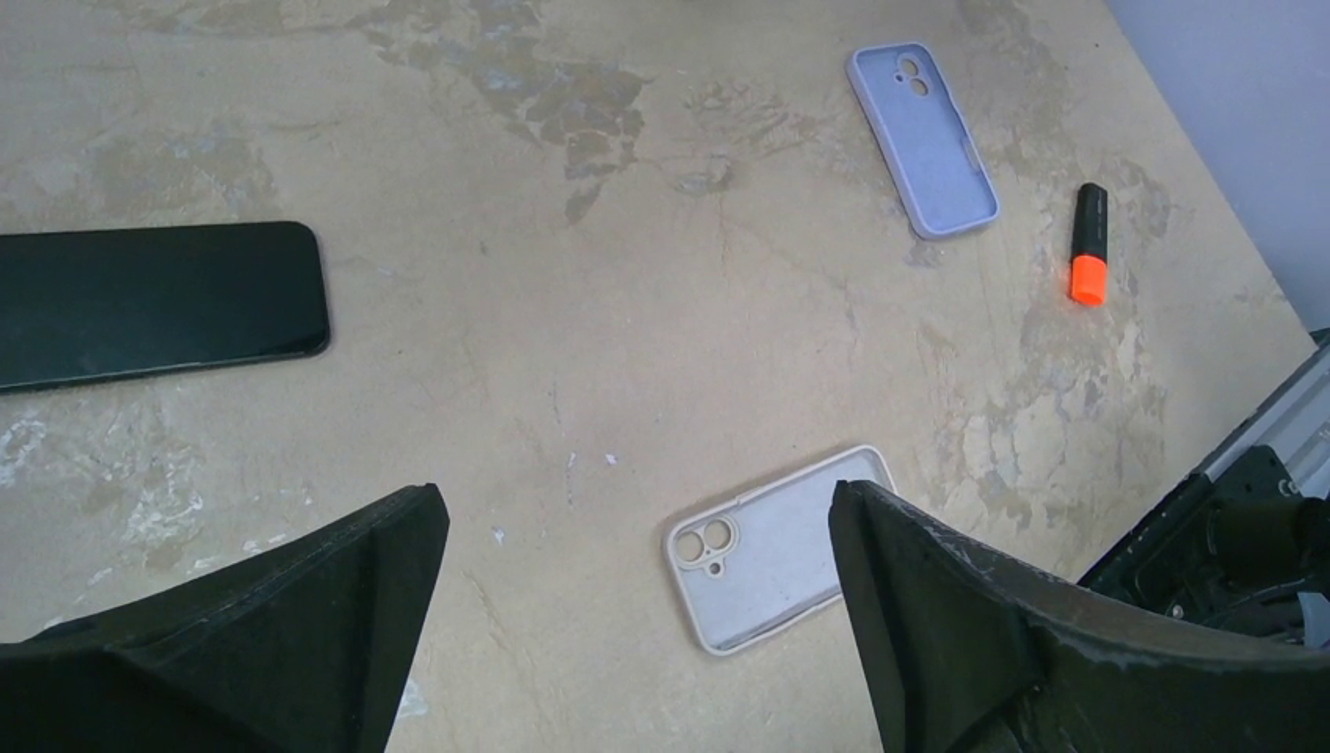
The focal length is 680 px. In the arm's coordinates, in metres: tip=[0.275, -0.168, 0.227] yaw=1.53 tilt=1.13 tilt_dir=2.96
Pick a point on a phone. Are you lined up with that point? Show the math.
Phone: at (159, 301)
Spot straight below the gripper: (530, 541)
Error right in the image ≈ -0.179 m
Error up in the image ≈ 0.104 m
Image right, in the arm's axes = (cos(yaw), sin(yaw)) = (cos(1.53), sin(1.53)) = (0.041, 0.999)
Image up, in the arm's axes = (-sin(yaw), cos(yaw)) = (-0.999, 0.041)
Move = error right * image right + error up * image up = -0.179 * (0.041, 0.999) + 0.104 * (-0.999, 0.041) = (-0.111, -0.175) m
Target = tip + move = (0.275, -0.168) + (-0.111, -0.175) = (0.164, -0.343) m
Distance to move = sqrt((-0.111)^2 + (-0.175)^2) = 0.207 m
Lined up (within 0.02 m)? 0.207 >= 0.02, so no
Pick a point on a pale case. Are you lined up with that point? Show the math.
Pale case: at (780, 549)
Spot straight below the gripper: (530, 541)
Error right in the image ≈ 0.141 m
Error up in the image ≈ -0.001 m
Image right, in the arm's axes = (cos(yaw), sin(yaw)) = (cos(1.53), sin(1.53)) = (0.041, 0.999)
Image up, in the arm's axes = (-sin(yaw), cos(yaw)) = (-0.999, 0.041)
Move = error right * image right + error up * image up = 0.141 * (0.041, 0.999) + (-0.001) * (-0.999, 0.041) = (0.007, 0.141) m
Target = tip + move = (0.275, -0.168) + (0.007, 0.141) = (0.282, -0.027) m
Distance to move = sqrt(0.007^2 + 0.141^2) = 0.141 m
Lined up (within 0.02 m)? 0.141 >= 0.02, so no
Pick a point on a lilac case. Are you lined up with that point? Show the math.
Lilac case: at (923, 138)
Spot straight below the gripper: (530, 541)
Error right in the image ≈ 0.267 m
Error up in the image ≈ 0.297 m
Image right, in the arm's axes = (cos(yaw), sin(yaw)) = (cos(1.53), sin(1.53)) = (0.041, 0.999)
Image up, in the arm's axes = (-sin(yaw), cos(yaw)) = (-0.999, 0.041)
Move = error right * image right + error up * image up = 0.267 * (0.041, 0.999) + 0.297 * (-0.999, 0.041) = (-0.286, 0.279) m
Target = tip + move = (0.275, -0.168) + (-0.286, 0.279) = (-0.011, 0.111) m
Distance to move = sqrt((-0.286)^2 + 0.279^2) = 0.400 m
Lined up (within 0.02 m)? 0.400 >= 0.02, so no
